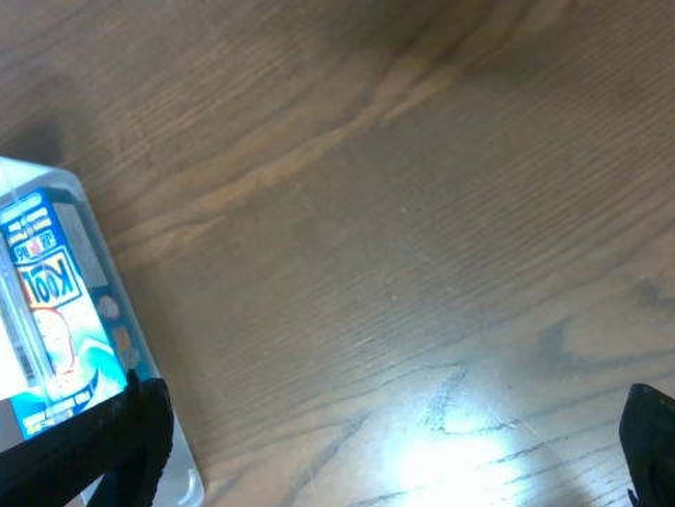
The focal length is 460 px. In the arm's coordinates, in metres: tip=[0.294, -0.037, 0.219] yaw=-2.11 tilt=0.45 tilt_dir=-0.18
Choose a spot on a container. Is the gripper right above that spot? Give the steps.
Container: pixel (48, 342)
Spot straight below the gripper: (452, 299)
Gap right in the picture ≈ -0.300 m
Gap up in the picture ≈ -0.036 m
Picture right, in the arm's axes = (cos(yaw), sin(yaw)) = (cos(-2.11), sin(-2.11)) = (-0.513, -0.858)
Picture up, in the arm's axes = (-sin(yaw), cos(yaw)) = (0.858, -0.513)
Move = gap right * picture right + gap up * picture up = -0.300 * (-0.513, -0.858) + (-0.036) * (0.858, -0.513) = (0.123, 0.276) m
Goal = tip + move = (0.294, -0.037) + (0.123, 0.276) = (0.417, 0.239) m
Distance to move = sqrt(0.123^2 + 0.276^2) = 0.302 m
Lined up (within 0.02 m)? 0.302 >= 0.02, so no
